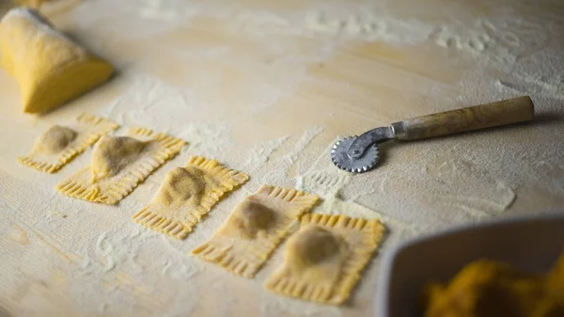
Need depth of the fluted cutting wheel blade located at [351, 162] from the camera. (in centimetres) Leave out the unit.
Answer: 59.4
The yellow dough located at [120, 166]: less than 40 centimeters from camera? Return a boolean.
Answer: False
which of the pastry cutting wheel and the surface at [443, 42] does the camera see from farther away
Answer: surface at [443, 42]
